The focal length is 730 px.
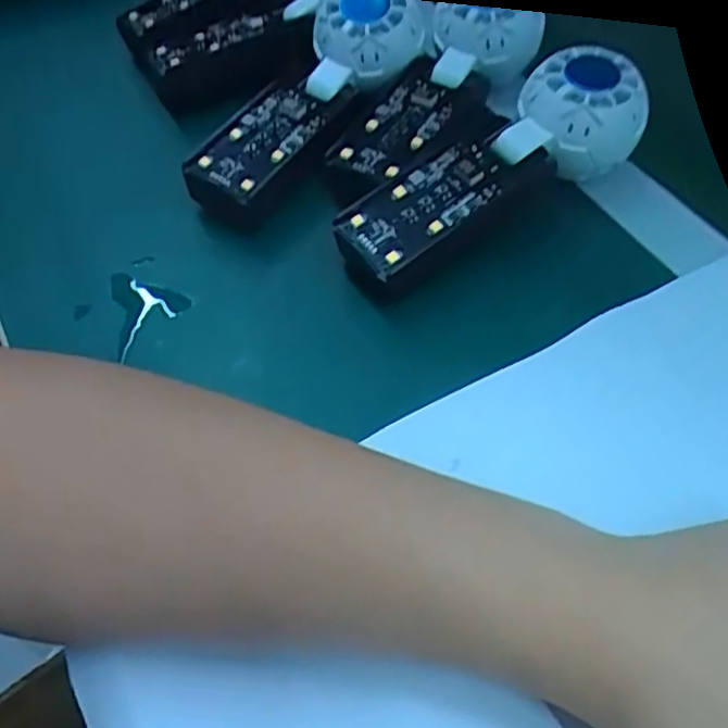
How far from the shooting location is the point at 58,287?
22.06 inches

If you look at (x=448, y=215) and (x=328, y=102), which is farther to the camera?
(x=328, y=102)

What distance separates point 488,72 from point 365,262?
0.161m

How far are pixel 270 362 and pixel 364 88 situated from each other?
0.171 m

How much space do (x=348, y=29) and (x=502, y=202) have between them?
144 millimetres

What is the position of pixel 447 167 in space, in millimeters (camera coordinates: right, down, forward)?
(40, -95, 350)

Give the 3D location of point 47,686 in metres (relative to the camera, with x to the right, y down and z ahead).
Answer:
(-0.192, 0.196, 0.440)

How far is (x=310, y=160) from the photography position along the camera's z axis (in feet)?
1.231

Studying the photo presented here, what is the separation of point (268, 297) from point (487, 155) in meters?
0.126

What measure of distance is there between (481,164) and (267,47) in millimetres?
214

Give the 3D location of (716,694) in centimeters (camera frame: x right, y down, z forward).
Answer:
(9.0, 8.4, 18.5)

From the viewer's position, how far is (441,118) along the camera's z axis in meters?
0.389

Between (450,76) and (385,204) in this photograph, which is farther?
(450,76)

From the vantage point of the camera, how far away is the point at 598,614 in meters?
0.204

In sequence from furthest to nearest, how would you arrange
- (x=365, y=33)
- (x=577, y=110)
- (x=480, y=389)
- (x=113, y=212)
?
(x=113, y=212), (x=365, y=33), (x=577, y=110), (x=480, y=389)

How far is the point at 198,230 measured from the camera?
1.250 feet

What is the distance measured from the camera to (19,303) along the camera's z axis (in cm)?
59.6

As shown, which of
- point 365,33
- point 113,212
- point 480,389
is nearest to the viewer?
point 480,389

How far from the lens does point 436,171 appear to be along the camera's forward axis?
0.350m

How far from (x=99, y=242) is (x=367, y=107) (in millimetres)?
225

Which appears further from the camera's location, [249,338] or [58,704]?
[58,704]

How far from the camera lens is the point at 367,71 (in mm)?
410

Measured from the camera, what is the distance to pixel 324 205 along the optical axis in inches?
14.12
